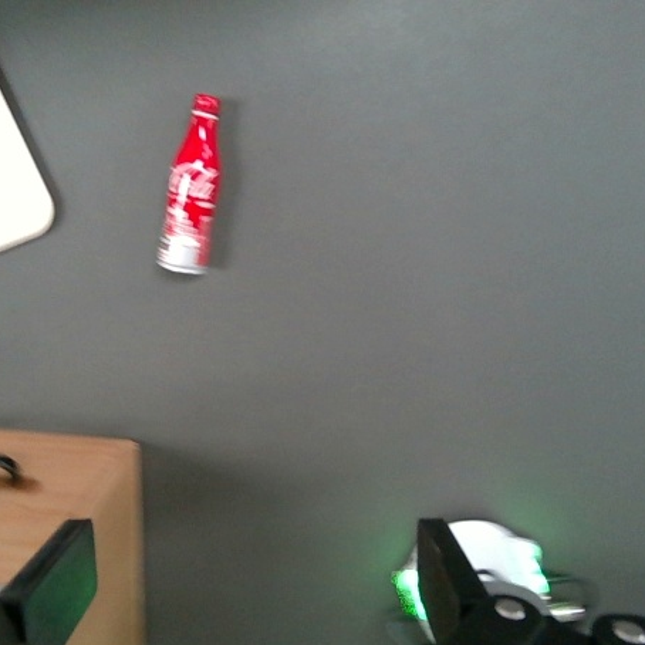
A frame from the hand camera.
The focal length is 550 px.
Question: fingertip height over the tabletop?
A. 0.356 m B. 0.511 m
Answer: B. 0.511 m

